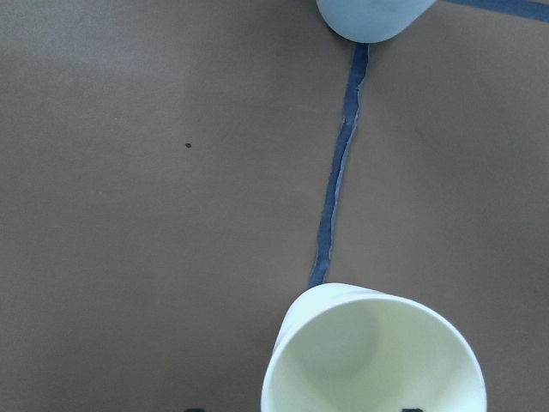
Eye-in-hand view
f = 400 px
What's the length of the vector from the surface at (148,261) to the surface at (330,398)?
approx. 12.0 centimetres
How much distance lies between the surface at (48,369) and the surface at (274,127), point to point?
approx. 18.2 centimetres
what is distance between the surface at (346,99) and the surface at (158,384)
approx. 18.7 centimetres
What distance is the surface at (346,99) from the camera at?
approx. 22.0 centimetres
